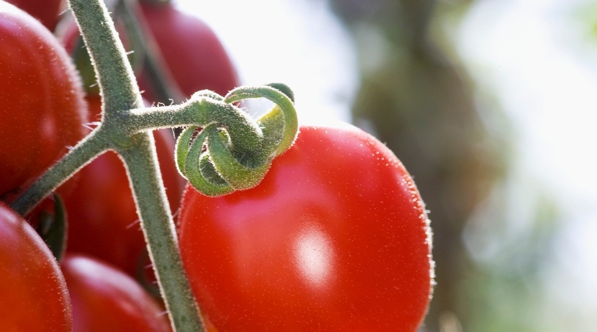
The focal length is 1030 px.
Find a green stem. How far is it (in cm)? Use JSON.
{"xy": [61, 171], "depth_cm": 12.7}
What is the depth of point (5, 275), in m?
0.117
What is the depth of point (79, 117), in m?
0.142
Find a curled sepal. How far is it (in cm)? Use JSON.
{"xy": [226, 143], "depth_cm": 12.4}
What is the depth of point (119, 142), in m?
0.125
